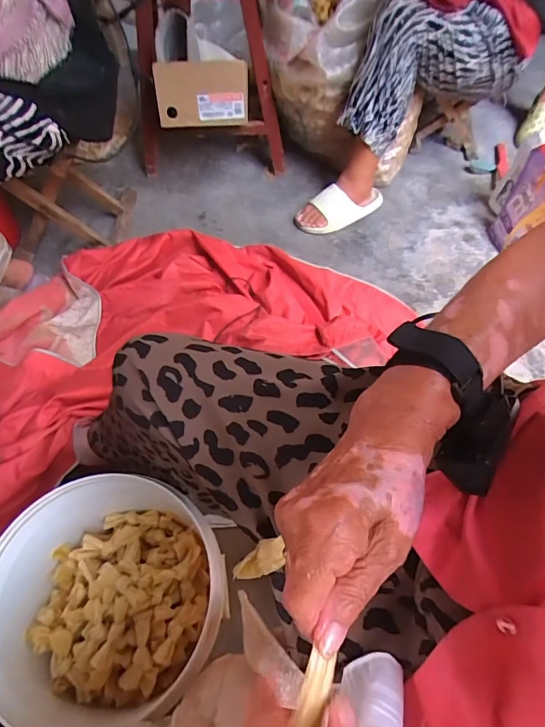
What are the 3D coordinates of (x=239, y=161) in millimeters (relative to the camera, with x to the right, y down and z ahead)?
(-101, -613, 1333)

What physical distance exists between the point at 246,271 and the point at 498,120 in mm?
1112

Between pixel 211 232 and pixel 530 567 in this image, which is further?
pixel 211 232

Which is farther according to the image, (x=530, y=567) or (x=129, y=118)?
(x=129, y=118)

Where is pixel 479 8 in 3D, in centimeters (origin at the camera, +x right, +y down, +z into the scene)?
(44.4, -76.1, 94.2)

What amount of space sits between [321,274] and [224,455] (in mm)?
786

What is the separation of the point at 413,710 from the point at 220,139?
4.507 ft

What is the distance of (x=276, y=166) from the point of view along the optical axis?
1.271m

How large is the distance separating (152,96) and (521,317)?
1.022 meters

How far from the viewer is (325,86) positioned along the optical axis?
1036mm

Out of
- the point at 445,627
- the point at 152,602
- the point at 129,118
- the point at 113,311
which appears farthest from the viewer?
the point at 129,118

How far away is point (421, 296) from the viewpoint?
1.066 metres

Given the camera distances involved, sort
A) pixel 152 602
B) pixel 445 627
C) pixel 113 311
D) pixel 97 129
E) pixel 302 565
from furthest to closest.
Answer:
pixel 113 311
pixel 97 129
pixel 152 602
pixel 445 627
pixel 302 565

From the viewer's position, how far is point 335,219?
3.794ft

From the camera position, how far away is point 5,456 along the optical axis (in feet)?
2.303

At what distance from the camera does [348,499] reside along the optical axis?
204 mm

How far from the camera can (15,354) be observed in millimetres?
874

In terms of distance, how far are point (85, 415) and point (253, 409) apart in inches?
19.70

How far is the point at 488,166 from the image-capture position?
133.8cm

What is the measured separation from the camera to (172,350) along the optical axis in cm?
40.0

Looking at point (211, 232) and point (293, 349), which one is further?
point (211, 232)

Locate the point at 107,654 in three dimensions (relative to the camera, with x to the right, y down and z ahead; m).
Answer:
(-0.197, 0.347, 0.524)

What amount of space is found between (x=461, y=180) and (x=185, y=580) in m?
1.287
